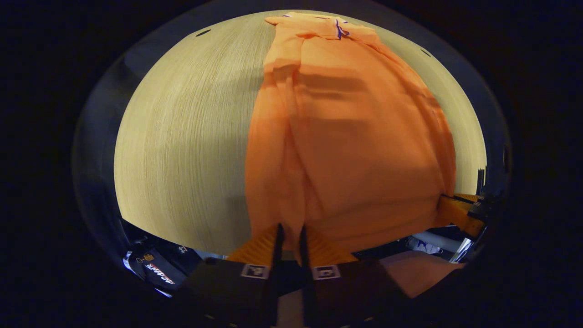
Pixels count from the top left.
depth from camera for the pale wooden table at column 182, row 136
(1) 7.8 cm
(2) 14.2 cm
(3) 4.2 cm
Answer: (2)
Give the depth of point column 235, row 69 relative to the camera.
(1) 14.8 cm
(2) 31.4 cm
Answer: (1)
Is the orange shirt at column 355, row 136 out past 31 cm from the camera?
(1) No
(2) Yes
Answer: (1)
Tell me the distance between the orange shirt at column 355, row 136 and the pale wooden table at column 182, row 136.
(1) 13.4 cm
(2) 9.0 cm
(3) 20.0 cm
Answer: (3)
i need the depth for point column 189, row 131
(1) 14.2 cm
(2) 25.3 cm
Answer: (1)
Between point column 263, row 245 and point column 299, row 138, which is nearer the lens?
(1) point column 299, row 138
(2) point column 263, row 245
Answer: (2)
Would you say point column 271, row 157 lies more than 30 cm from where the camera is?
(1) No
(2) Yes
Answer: (1)
